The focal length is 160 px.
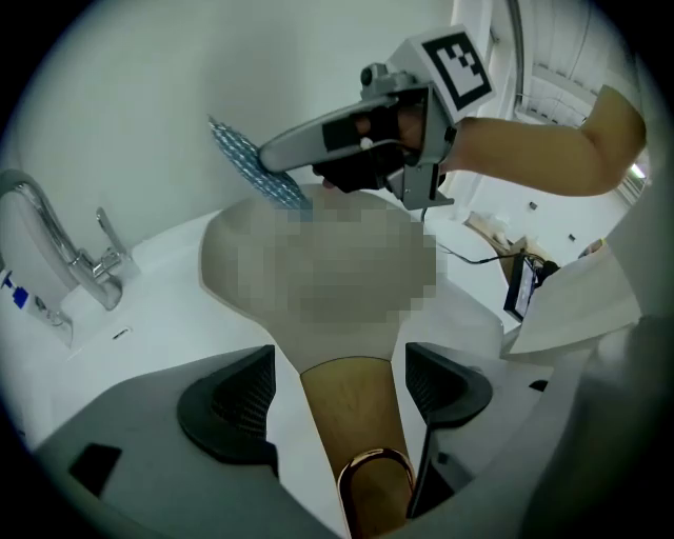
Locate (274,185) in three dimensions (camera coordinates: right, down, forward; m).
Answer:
(-0.056, -0.072, 0.122)

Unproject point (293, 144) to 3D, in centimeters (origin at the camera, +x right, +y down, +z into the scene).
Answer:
(-3.2, -8.7, 9.2)

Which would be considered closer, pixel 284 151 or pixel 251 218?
pixel 284 151

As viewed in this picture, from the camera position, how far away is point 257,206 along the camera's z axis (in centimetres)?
25.1

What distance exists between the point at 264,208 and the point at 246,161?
0.17m

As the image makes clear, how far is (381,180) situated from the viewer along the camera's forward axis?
0.455 ft

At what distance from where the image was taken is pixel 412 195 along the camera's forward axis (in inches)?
5.33

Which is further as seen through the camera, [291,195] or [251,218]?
[251,218]

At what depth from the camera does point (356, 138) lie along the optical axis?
0.09 meters

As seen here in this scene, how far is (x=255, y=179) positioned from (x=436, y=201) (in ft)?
0.56

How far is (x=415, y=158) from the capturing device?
0.319 feet

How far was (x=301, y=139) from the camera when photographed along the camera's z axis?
0.09 metres

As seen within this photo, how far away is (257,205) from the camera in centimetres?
25.2

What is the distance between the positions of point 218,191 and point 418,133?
432mm

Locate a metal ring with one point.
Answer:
(372, 468)

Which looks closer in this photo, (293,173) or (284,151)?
(284,151)

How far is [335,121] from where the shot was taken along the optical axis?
81 millimetres
